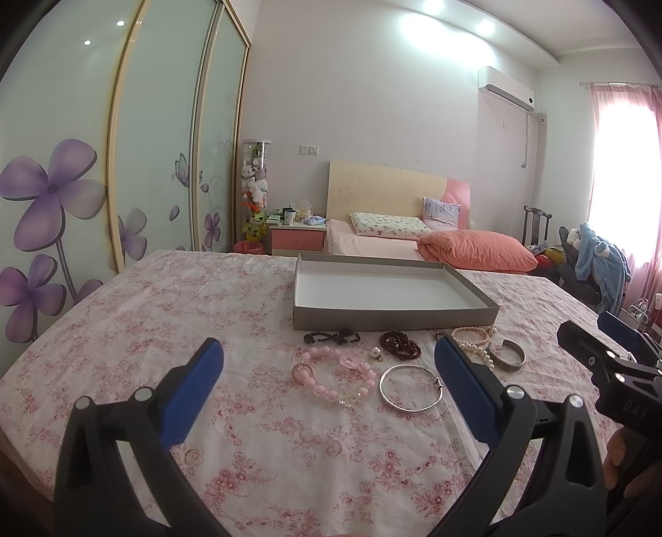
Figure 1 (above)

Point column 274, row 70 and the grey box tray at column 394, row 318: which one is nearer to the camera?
The grey box tray at column 394, row 318.
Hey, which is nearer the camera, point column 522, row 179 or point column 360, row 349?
Point column 360, row 349.
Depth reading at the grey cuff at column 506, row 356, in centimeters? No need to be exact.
Roughly 28 centimetres.
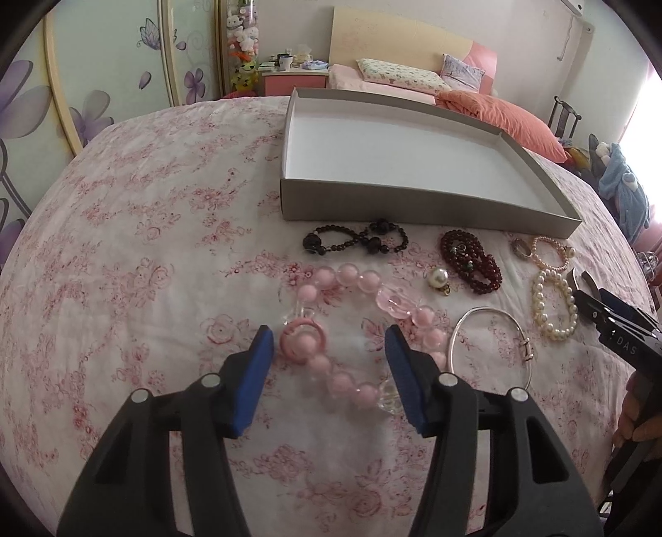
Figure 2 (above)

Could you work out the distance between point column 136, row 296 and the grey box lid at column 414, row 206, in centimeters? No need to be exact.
Roughly 19 centimetres.
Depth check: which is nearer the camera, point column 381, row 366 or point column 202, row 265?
Point column 381, row 366.
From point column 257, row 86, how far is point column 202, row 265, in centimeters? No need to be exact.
Roughly 199 centimetres.
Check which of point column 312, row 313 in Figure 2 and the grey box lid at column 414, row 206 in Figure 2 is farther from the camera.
The grey box lid at column 414, row 206 in Figure 2.
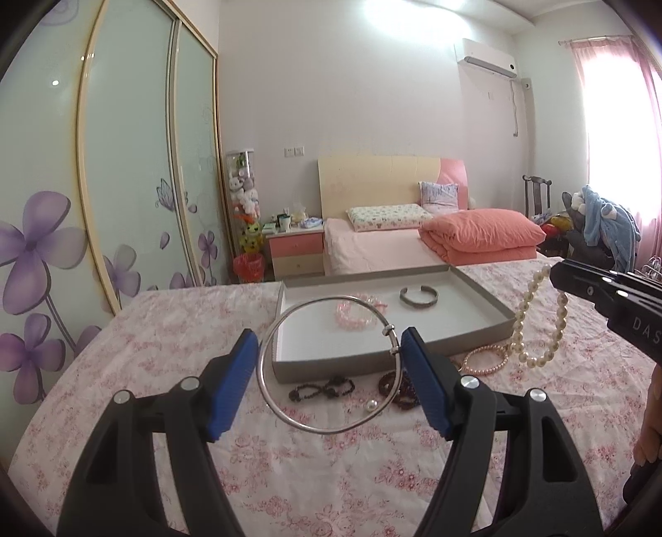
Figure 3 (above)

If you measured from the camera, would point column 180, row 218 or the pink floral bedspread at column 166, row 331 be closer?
The pink floral bedspread at column 166, row 331.
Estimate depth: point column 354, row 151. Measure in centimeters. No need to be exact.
Roughly 214 centimetres.
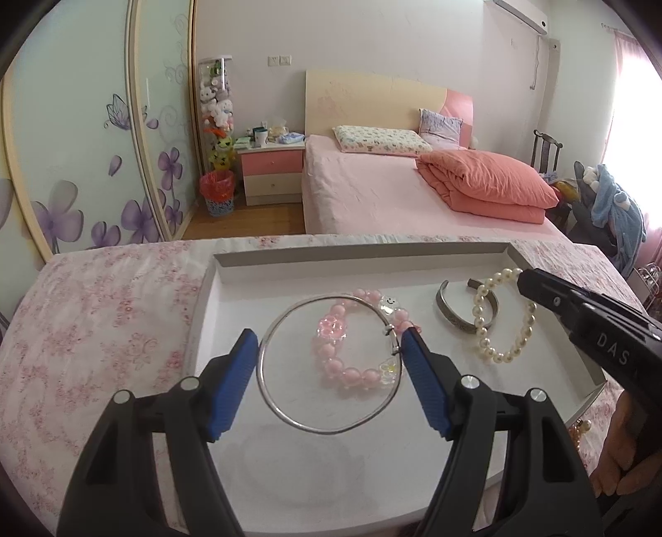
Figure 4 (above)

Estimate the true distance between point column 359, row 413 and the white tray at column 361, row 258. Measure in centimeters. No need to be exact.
Roughly 13 centimetres.
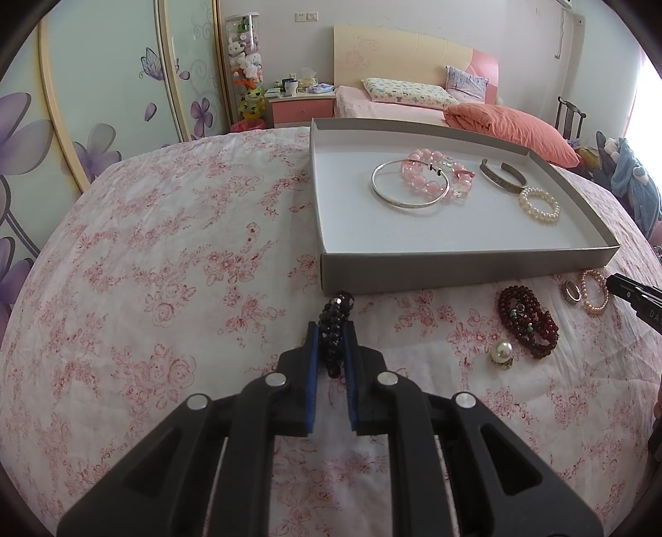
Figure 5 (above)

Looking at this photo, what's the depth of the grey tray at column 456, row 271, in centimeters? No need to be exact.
Roughly 13 centimetres.
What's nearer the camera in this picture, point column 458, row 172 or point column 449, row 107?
Point column 458, row 172.
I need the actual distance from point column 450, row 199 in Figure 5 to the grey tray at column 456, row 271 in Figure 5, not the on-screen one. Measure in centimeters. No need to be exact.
Roughly 10 centimetres.
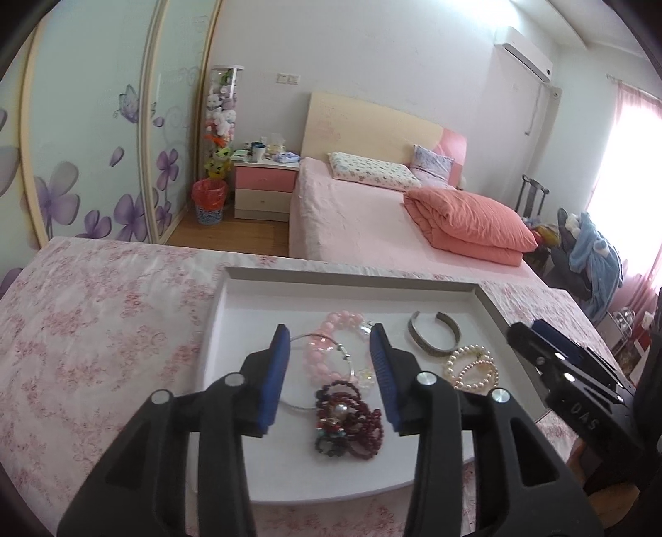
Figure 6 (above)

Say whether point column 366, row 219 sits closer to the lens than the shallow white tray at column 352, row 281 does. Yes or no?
No.
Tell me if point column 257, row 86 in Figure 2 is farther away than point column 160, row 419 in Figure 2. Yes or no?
Yes.
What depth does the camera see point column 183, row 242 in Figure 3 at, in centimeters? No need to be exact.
Roughly 139 centimetres.
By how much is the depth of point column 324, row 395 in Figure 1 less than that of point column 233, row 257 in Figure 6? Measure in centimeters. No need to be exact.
8 centimetres.
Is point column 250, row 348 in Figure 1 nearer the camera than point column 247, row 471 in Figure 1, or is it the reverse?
Point column 247, row 471 in Figure 1.
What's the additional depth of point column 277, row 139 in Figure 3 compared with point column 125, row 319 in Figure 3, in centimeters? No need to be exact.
Roughly 165 centimetres.
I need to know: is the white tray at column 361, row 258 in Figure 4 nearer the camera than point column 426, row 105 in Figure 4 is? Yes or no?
Yes.
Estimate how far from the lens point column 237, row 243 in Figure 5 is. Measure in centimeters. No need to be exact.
Roughly 17 centimetres.
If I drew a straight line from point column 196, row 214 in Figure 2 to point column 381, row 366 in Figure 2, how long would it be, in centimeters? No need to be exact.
Roughly 16 centimetres.
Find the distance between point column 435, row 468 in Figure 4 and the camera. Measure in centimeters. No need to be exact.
Roughly 11 centimetres.
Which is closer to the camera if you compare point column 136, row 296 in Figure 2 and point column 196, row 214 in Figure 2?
Point column 136, row 296 in Figure 2.
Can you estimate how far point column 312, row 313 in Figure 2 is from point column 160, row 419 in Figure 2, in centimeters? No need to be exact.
Roughly 9 centimetres.
